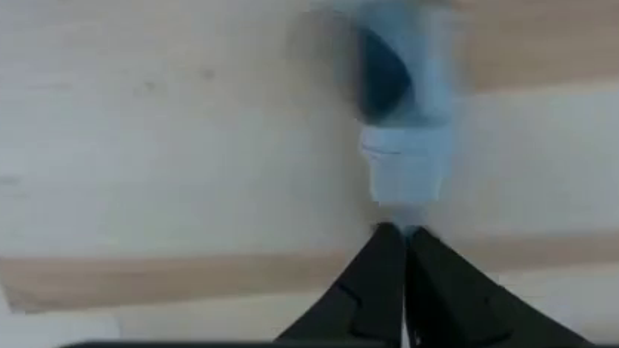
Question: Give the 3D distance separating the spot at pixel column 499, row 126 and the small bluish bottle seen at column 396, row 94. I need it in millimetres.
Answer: roughly 25 millimetres

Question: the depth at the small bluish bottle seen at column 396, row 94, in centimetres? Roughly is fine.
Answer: roughly 10 centimetres

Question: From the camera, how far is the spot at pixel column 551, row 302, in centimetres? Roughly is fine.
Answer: roughly 11 centimetres

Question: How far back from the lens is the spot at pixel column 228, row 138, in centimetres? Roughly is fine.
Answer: roughly 11 centimetres

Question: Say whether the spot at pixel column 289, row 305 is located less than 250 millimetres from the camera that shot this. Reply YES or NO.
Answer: YES

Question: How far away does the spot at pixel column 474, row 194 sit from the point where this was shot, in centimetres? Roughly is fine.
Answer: roughly 11 centimetres

